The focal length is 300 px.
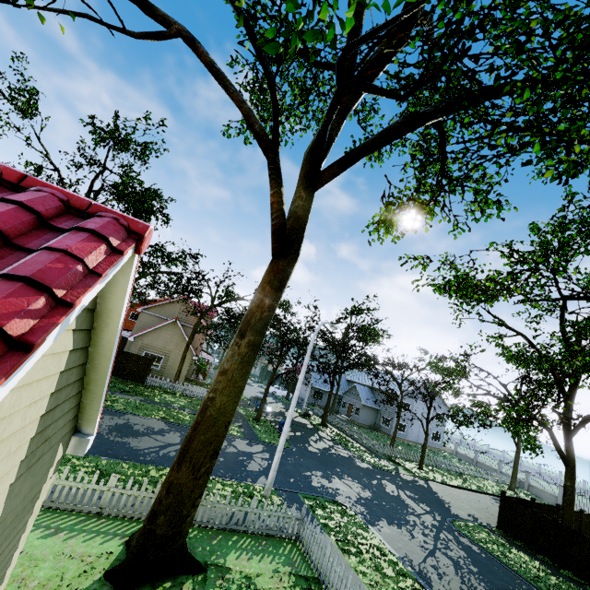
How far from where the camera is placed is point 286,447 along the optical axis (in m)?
22.1

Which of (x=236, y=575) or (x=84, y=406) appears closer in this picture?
(x=84, y=406)

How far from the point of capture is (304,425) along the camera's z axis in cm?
3300

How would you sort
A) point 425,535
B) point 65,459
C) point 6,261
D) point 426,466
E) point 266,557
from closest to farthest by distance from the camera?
point 6,261, point 266,557, point 65,459, point 425,535, point 426,466

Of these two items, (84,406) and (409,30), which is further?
(409,30)

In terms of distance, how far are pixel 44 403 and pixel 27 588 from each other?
595cm

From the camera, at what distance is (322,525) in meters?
12.4

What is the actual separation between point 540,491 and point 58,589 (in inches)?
1841

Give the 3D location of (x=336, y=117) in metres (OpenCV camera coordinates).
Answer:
(1.51, -6.54, 10.87)

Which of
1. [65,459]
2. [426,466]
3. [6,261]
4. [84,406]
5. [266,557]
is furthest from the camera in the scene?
[426,466]

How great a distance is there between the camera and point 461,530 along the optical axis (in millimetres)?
16922

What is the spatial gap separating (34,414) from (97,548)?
23.3 feet

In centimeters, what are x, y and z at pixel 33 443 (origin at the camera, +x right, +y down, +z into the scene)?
(-302, 172, 340)

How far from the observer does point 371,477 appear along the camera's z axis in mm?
21438

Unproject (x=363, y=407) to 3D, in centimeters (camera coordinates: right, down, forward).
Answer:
(1060, 1743, 4553)

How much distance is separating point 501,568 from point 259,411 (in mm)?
18694

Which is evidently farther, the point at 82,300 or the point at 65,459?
the point at 65,459

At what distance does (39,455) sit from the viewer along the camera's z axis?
3.78 m

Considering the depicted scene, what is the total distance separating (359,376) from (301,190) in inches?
1991

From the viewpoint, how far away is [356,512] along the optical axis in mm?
14852

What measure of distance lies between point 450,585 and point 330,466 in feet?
34.9

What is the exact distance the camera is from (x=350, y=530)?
41.6 ft

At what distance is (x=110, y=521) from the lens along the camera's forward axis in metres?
8.59
